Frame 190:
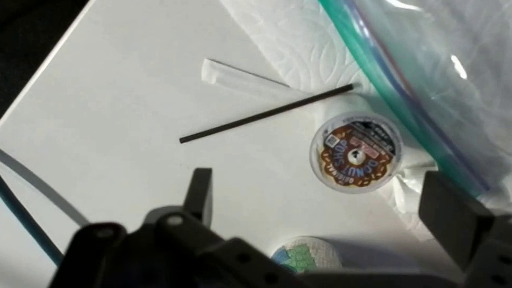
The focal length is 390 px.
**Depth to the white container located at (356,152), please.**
8.3 inches.

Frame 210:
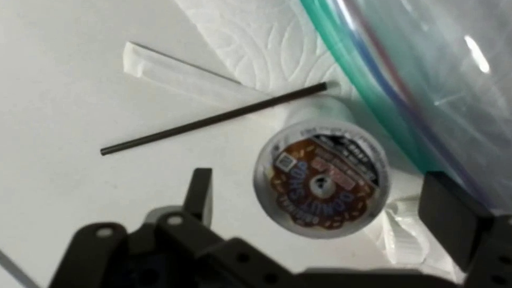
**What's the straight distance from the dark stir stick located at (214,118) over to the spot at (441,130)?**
4.0 inches.

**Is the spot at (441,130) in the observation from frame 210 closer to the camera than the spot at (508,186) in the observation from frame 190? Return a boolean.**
True

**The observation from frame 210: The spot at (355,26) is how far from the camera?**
5.9 inches.

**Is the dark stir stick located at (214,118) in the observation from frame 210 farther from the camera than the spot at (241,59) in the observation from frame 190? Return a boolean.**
False

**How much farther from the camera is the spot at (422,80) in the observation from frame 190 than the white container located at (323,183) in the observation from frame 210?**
3.5 inches.

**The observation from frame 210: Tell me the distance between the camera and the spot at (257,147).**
7.6 inches.

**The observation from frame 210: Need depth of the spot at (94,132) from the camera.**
7.7 inches.

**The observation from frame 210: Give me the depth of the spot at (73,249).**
3.9 inches.

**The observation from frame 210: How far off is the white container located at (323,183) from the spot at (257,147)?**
2.2 inches.

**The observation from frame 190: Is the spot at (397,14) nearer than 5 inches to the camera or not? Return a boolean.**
False

